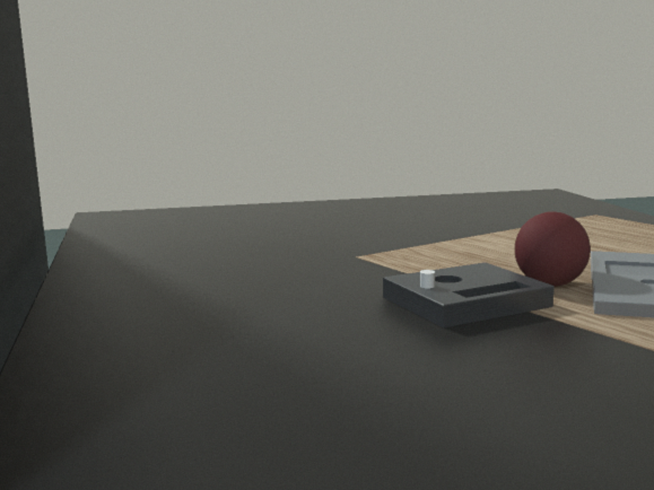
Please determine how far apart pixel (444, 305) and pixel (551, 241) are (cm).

11.5

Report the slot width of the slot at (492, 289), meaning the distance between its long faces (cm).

1.7

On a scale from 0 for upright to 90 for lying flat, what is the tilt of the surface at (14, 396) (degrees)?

90

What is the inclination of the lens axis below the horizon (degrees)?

12

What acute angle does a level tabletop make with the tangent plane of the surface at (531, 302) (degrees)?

90

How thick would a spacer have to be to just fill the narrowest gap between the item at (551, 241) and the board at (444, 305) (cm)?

1.0

